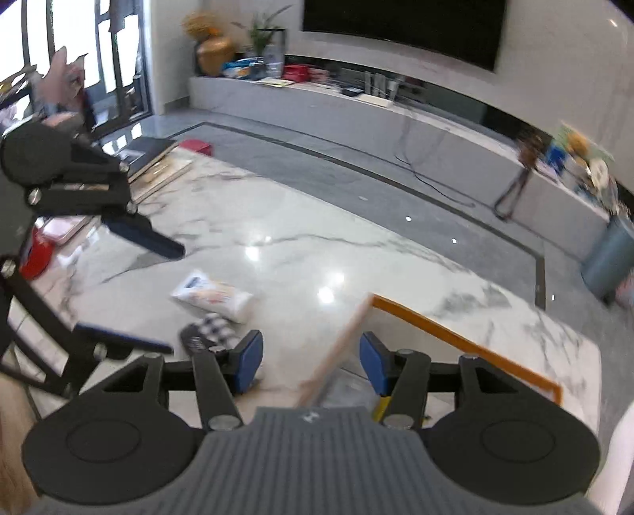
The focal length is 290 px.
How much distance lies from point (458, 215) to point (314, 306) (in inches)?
46.58

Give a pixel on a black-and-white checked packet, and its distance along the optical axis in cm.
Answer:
[207,332], 31.9 cm

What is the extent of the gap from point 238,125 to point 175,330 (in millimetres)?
1918

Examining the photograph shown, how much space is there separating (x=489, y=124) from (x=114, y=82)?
2804mm

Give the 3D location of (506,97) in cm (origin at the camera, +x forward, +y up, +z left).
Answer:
(114.9, 91.0, -103.8)

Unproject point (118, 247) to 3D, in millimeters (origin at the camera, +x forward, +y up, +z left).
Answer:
(432, 33, 333)

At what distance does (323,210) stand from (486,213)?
1.207m

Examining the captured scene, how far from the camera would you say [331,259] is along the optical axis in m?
0.442

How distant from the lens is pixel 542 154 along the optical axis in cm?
119.4

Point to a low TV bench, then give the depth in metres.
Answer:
(397, 119), 1.391 metres

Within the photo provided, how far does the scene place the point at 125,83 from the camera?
6.559 feet

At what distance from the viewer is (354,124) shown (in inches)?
61.04

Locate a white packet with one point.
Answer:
[212, 295]

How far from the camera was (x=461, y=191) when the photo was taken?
142.1 centimetres

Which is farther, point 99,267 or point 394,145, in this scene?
point 394,145

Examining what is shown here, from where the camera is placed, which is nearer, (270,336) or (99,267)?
(270,336)

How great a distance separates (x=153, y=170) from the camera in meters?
0.555

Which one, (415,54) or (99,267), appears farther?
(415,54)

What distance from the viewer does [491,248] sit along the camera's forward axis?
1148 millimetres

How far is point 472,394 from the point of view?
0.062m
